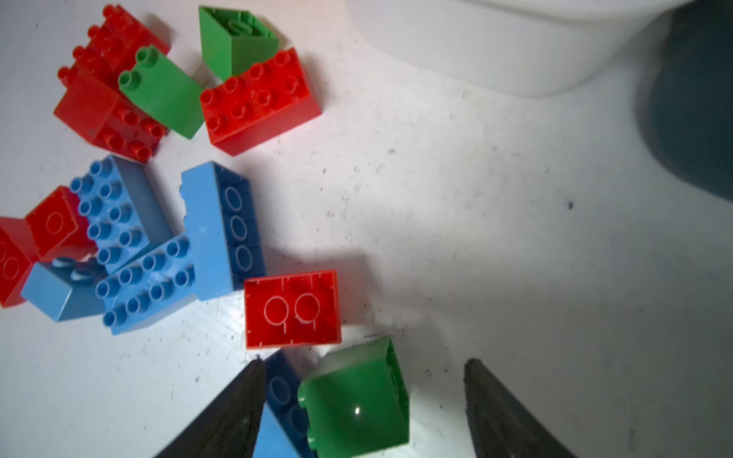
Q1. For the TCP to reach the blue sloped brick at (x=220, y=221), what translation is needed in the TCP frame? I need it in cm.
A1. left by 7.0 centimetres, up by 3.2 centimetres and forward by 5.3 centimetres

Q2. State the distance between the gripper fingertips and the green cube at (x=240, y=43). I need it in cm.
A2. 16.8 centimetres

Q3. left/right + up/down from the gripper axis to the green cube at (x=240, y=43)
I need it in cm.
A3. left by 6.8 centimetres and up by 10.8 centimetres

